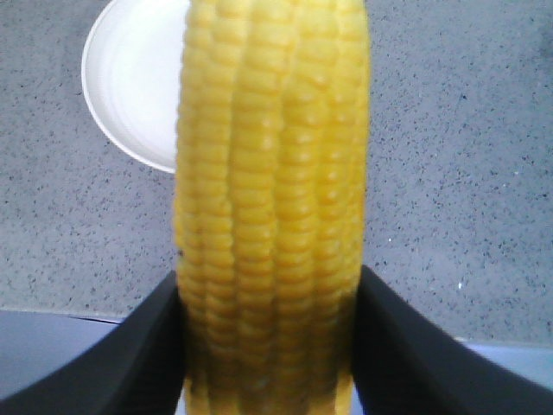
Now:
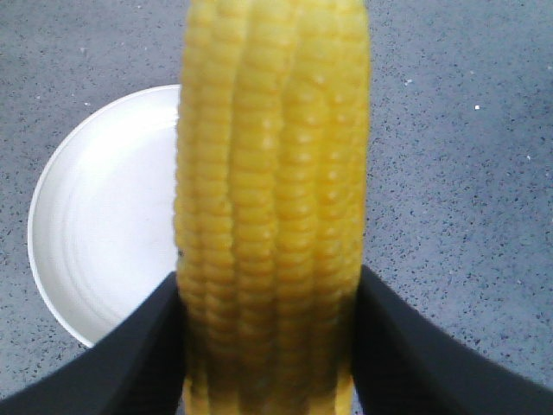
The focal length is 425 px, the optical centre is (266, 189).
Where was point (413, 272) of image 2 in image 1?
[415, 122]
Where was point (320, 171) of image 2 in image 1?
moved
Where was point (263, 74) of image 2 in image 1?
moved
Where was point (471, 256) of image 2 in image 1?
[466, 110]
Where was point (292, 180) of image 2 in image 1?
moved
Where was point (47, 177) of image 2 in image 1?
[96, 32]
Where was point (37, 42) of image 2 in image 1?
out of view
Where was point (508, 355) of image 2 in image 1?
[497, 187]
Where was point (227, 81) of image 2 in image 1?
moved
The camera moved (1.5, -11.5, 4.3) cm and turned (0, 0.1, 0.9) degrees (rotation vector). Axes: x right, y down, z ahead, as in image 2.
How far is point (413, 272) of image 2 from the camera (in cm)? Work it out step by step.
In image 1: (415, 122)
Lens distortion: small
Without the rotation = (415, 122) rotated by (0, -0.1, -0.9) degrees = (413, 120)
Disparity in y = 120 − 272 = -152 px
Pixels from centre = 120 − 189 = -69 px
Depth = (focal length × move down − pixels from centre × move ahead) ÷ disparity = (425 × (-11.5) − (-69) × 4.3) ÷ (-152) = (-4887.5 − (-296.7)) ÷ (-152) = -4590.8 ÷ (-152) = 30.2 cm
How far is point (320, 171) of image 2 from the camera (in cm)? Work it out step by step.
In image 1: it moved, so can't triangulate
Depth ≈ 9.1 cm
